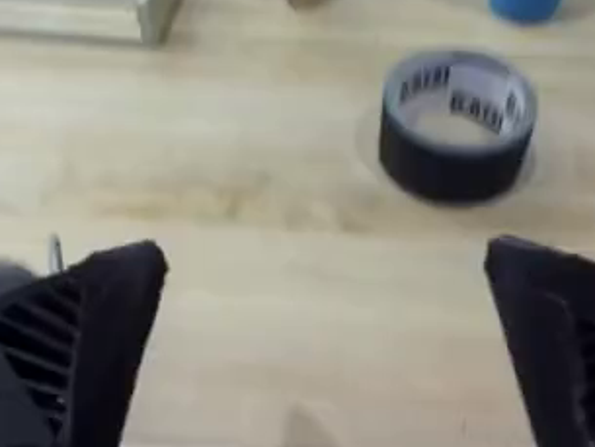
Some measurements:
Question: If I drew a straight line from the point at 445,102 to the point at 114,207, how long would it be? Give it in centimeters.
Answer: 22.9 cm

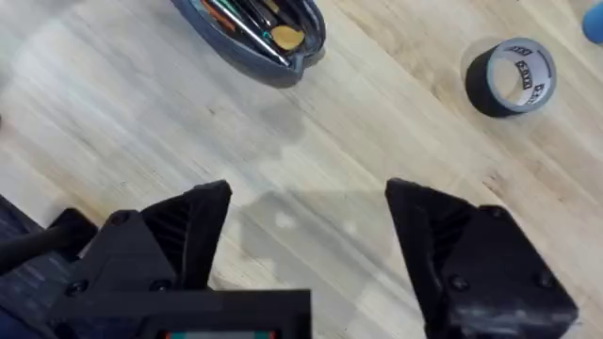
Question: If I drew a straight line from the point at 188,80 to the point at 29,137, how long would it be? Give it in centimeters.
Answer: 20.0 cm

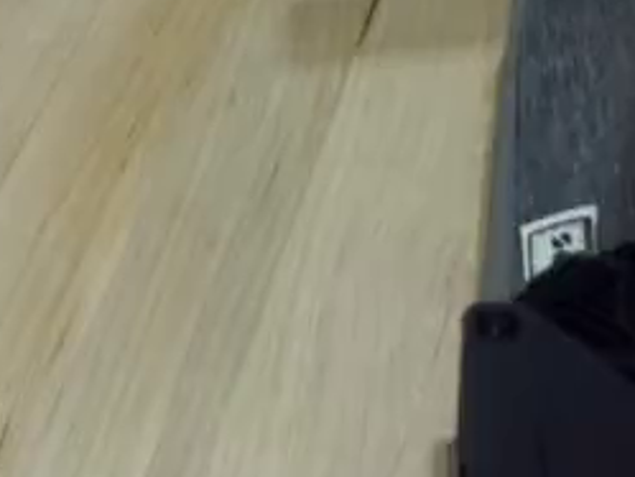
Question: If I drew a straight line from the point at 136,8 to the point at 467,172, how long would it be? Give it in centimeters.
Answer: 13.1 cm

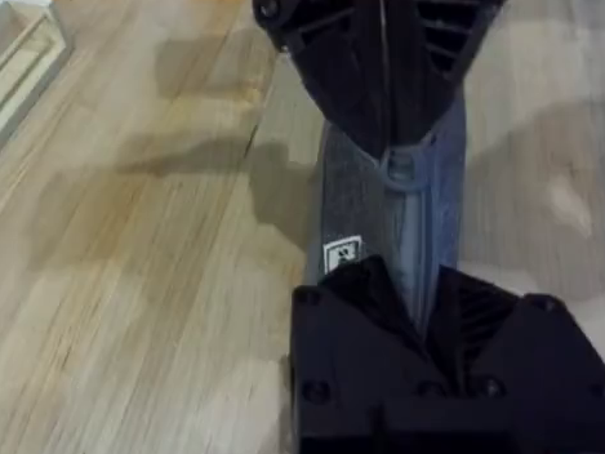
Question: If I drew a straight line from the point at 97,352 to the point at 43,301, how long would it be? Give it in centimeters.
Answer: 4.7 cm

